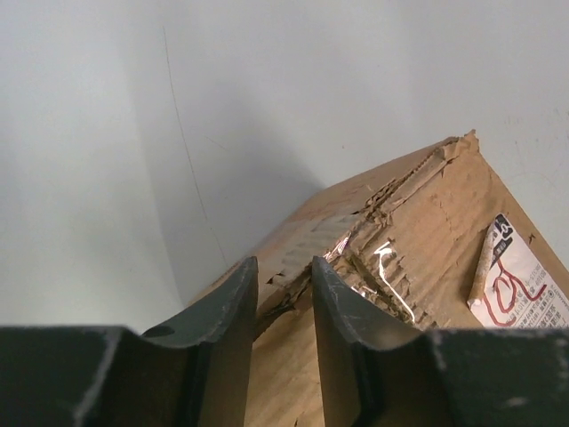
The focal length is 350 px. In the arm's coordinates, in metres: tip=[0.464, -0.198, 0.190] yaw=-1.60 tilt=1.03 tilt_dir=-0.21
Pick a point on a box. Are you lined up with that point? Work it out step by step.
Box: pixel (418, 240)
Going straight down, the gripper lands at: (268, 257)
Error right in the picture ≈ 0.065 m
Error up in the picture ≈ 0.008 m
Picture right, in the arm's axes = (cos(yaw), sin(yaw)) = (cos(-1.60), sin(-1.60)) = (-0.029, -1.000)
Picture up, in the arm's axes = (-sin(yaw), cos(yaw)) = (1.000, -0.029)
Move = error right × picture right + error up × picture up = 0.065 × (-0.029, -1.000) + 0.008 × (1.000, -0.029) = (0.006, -0.065) m
Target = tip + move = (0.464, -0.198) + (0.006, -0.065) = (0.470, -0.263) m
Distance to move = √(0.006² + (-0.065)²) = 0.065 m
Lined up (within 0.02 m)? 0.065 ≥ 0.02, so no
